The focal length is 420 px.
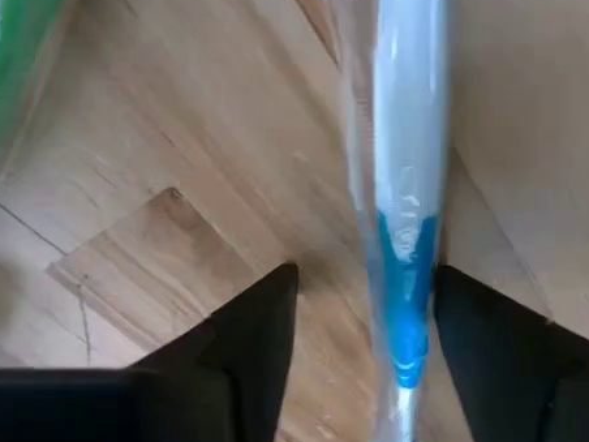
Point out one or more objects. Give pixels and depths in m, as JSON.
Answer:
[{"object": "blue-handled toothbrush", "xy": [404, 215], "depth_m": 0.092}]

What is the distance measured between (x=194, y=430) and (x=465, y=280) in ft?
0.22

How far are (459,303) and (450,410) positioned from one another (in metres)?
0.07

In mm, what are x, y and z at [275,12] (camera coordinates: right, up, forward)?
(-3, 39, 79)

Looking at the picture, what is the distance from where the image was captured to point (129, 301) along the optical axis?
111mm

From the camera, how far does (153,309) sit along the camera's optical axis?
11.4 cm

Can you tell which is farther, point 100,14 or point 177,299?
point 177,299

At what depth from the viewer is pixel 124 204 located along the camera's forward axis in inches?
3.86

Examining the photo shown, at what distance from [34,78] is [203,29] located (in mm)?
34

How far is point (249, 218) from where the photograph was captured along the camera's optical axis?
10.0 cm

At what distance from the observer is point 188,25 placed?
3.14 inches

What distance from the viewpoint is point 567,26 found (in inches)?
3.14

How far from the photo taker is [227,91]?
0.09 metres

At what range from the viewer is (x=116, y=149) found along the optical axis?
0.09m

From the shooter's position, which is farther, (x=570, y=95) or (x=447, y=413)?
(x=447, y=413)

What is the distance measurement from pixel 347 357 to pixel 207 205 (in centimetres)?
6.2

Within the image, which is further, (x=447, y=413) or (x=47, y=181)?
(x=447, y=413)

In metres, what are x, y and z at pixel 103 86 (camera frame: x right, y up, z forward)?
(-0.037, 0.026, 0.085)
